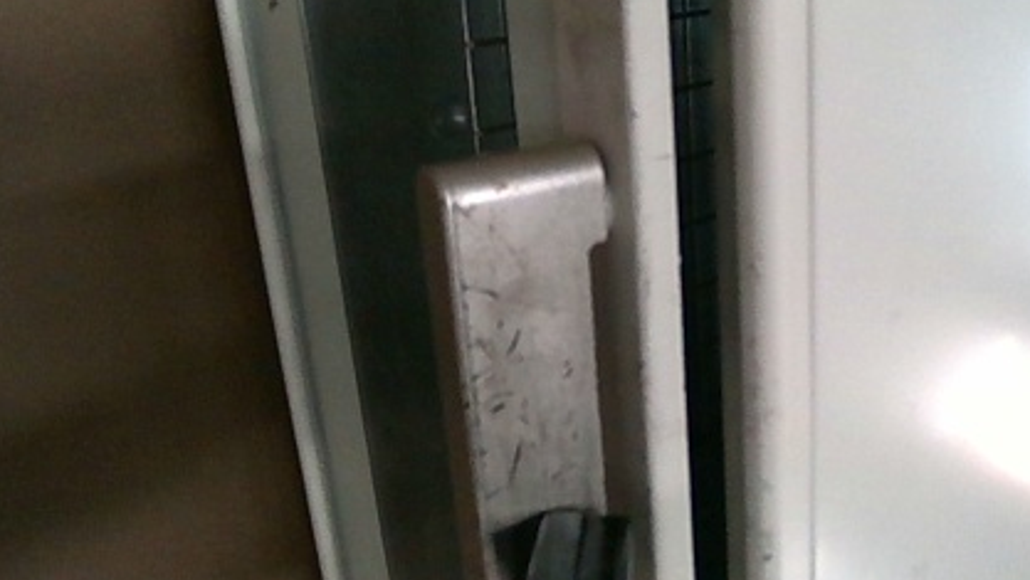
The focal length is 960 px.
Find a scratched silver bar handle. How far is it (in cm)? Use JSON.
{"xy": [515, 349], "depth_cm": 14.2}
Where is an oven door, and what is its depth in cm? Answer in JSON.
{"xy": [366, 80], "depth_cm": 21.5}
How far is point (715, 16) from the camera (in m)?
0.145
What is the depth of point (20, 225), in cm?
25.3
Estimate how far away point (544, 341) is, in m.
0.146
